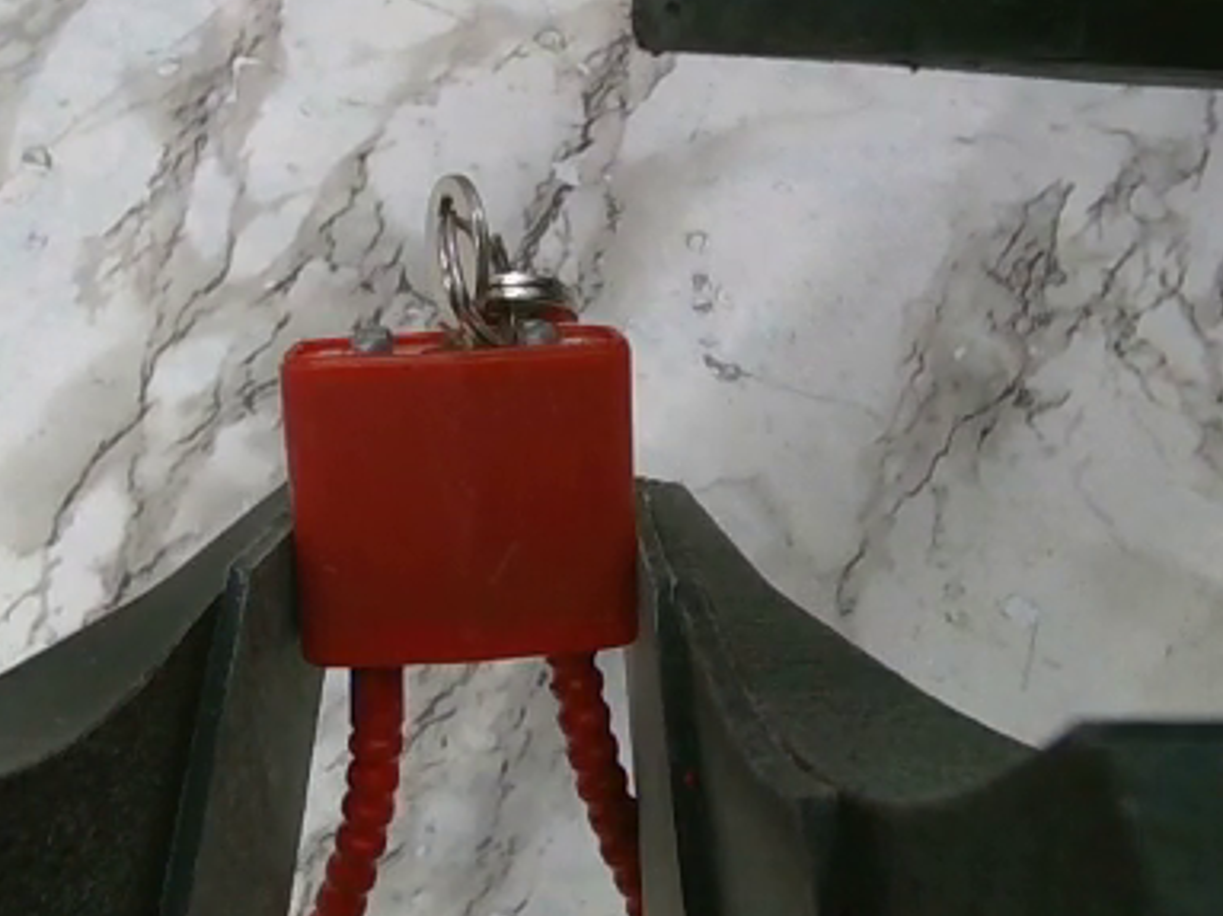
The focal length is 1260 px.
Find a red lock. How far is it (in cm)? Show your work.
Position in the image: (467, 531)
Edges: (293, 508), (634, 485)
Size in pixels = sqrt((634 - 293)**2 + (508 - 485)**2) = 342 px
Real size ~ 3.2 cm
Depth = focal length * real size / size in pixels = 1260 * 3.2 / 342 = 11.8 cm
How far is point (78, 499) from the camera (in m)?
0.272
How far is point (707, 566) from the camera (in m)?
0.113
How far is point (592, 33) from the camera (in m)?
0.341
